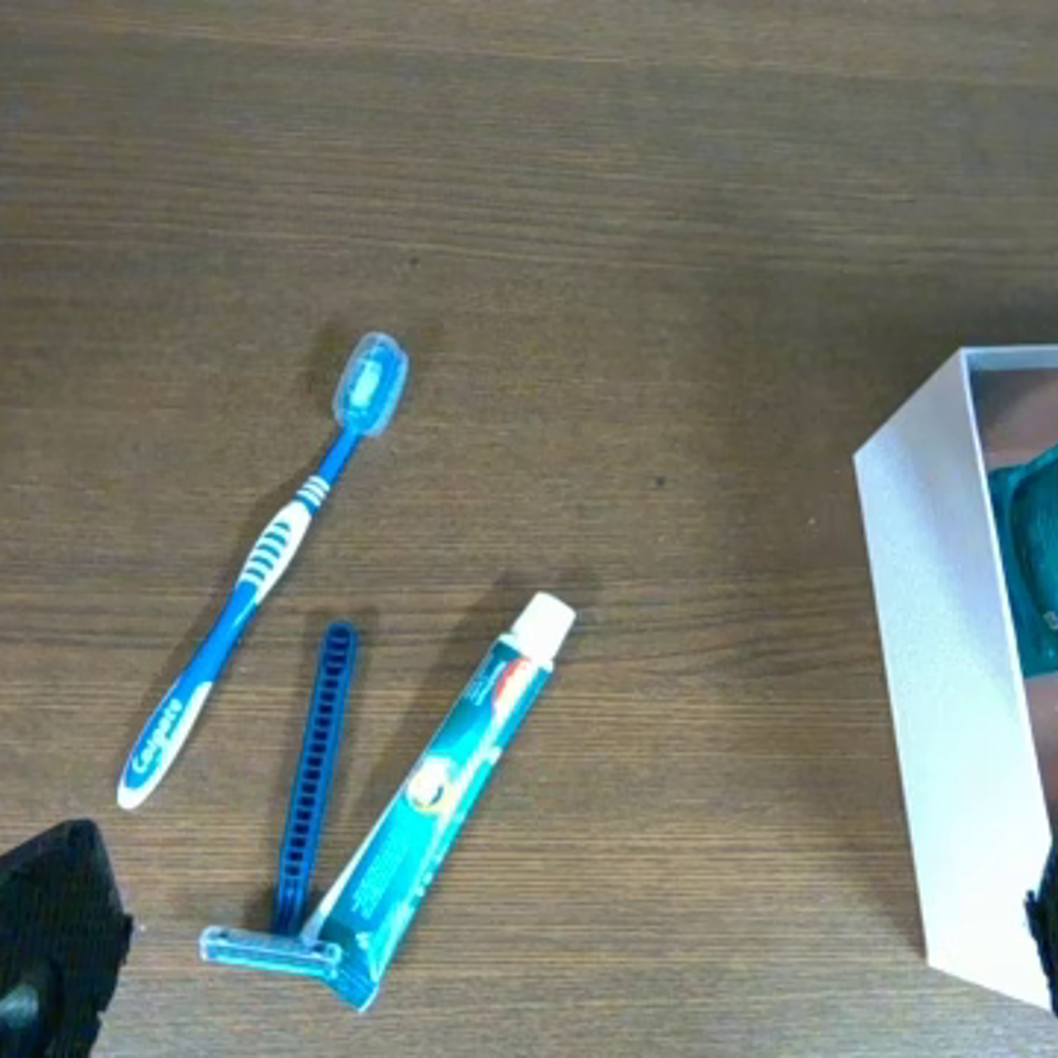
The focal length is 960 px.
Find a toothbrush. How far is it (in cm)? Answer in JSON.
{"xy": [380, 362], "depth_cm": 35.1}
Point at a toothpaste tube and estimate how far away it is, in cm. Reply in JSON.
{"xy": [345, 944], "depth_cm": 30.4}
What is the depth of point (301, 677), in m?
0.34
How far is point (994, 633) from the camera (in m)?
0.27
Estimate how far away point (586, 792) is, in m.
0.34
